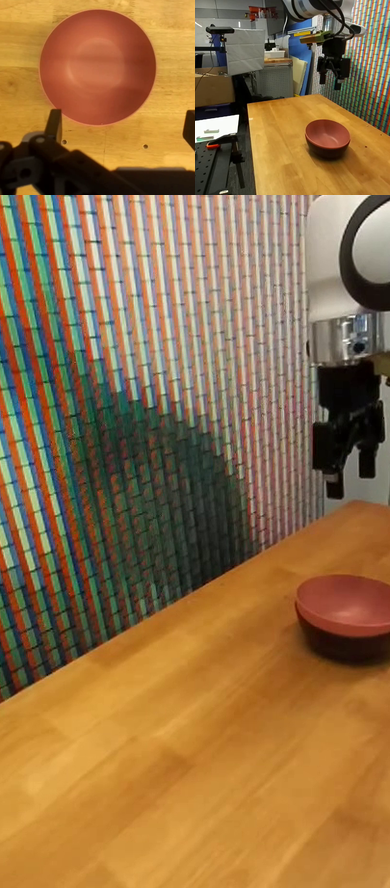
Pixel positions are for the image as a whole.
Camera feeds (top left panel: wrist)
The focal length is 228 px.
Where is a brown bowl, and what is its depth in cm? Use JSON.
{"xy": [98, 67], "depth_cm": 40.3}
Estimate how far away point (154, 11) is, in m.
0.382
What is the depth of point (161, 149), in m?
0.448
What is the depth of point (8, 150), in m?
0.105
